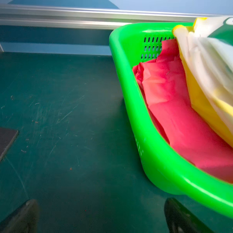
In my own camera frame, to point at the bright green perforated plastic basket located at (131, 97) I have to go up.
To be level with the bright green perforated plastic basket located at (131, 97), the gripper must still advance 4.0 cm.
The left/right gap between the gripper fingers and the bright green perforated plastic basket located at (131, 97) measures 2.3 cm to the right.
